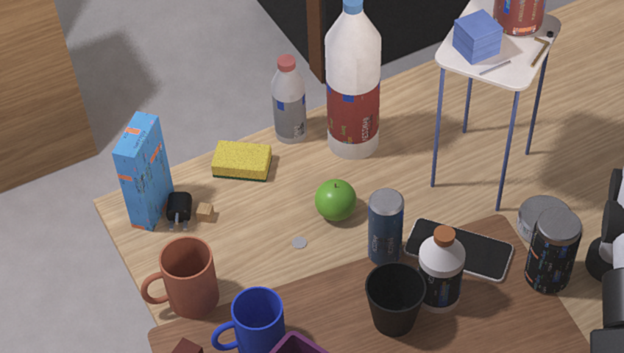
How far away from the viewer does the jar @ x=552, y=250 sit? Round it.
Answer:
143 centimeters
Camera-to-cube @ x=204, y=212 range? Round it.
Answer:
161 centimeters
Taking the charger @ x=179, y=208 as the reference, how far behind it is the spot at pixel x=135, y=295 in depth? Round it.
Answer:
74 centimeters
